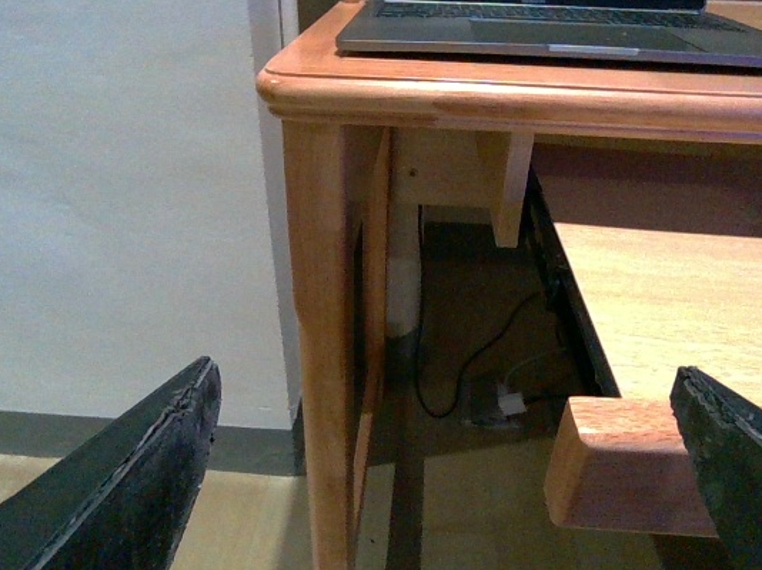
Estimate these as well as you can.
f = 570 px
Does the desk leg near column 314, row 146 appear on the right-hand side relative to the gripper?
Answer: no
Going 0.4 m along the direction the fingers point: short of the desk leg near column 314, row 146 still?
Answer: no
